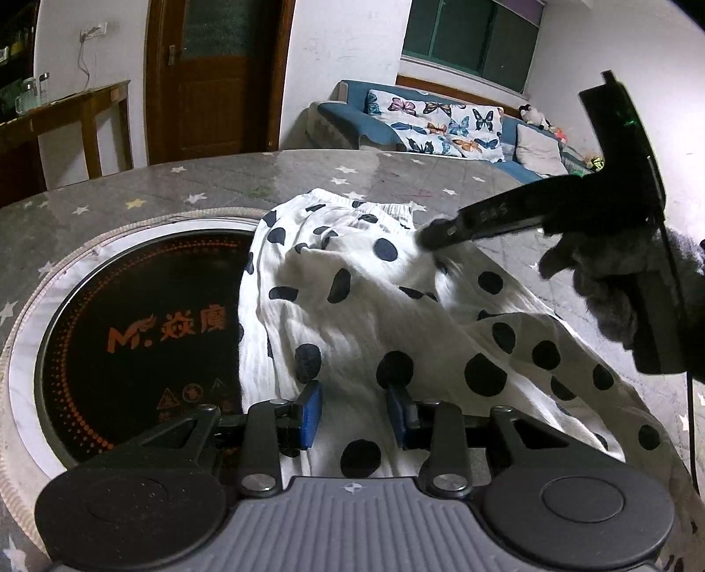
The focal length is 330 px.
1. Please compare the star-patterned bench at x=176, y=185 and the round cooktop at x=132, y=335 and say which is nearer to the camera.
round cooktop
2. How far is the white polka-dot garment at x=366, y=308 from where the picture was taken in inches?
7.2
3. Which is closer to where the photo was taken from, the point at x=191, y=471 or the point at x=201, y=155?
point at x=191, y=471
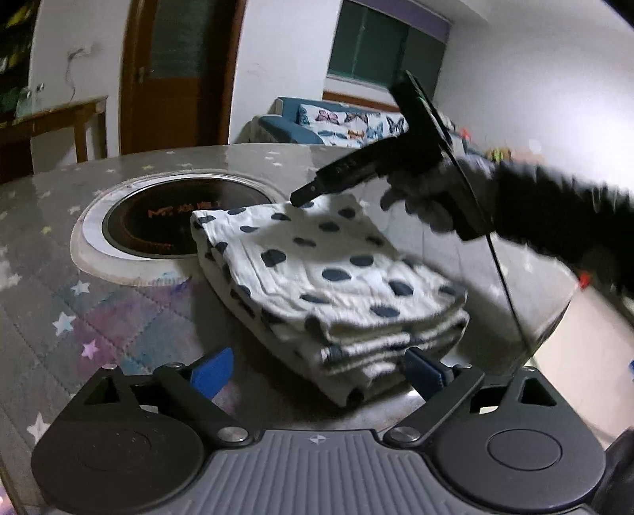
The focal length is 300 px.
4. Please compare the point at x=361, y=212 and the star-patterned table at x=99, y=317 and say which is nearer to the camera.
star-patterned table at x=99, y=317
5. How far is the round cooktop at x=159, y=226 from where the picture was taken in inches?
12.2
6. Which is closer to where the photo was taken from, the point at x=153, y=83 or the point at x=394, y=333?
point at x=394, y=333
